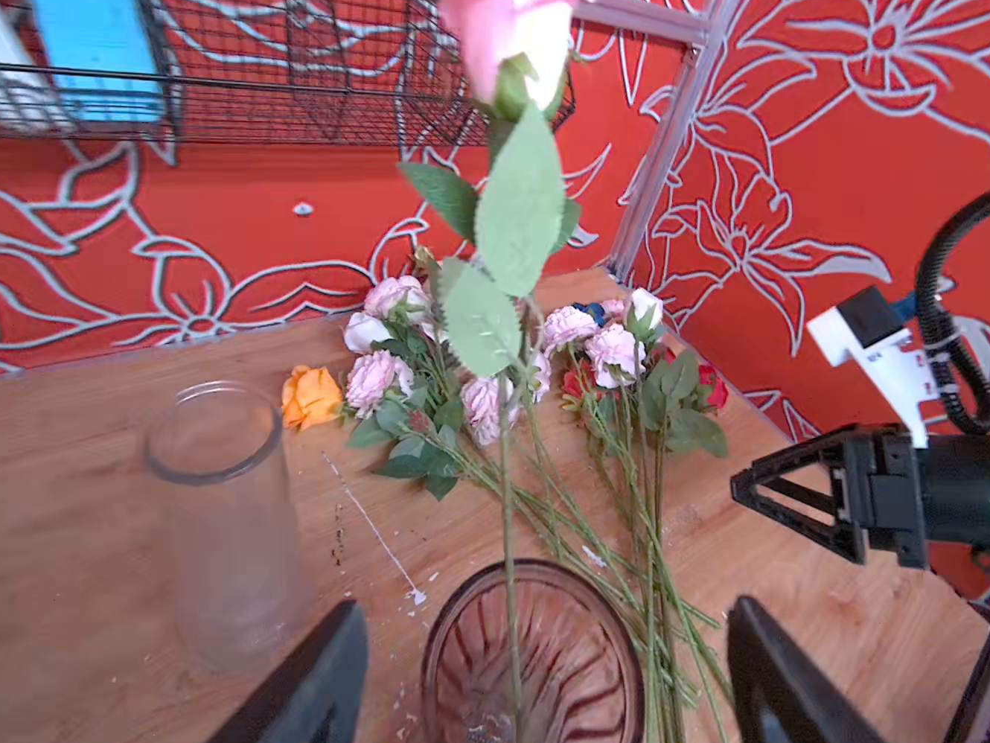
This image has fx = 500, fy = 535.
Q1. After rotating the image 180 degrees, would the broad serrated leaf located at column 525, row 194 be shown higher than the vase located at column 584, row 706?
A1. no

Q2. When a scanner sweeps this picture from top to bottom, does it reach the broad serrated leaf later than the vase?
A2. no

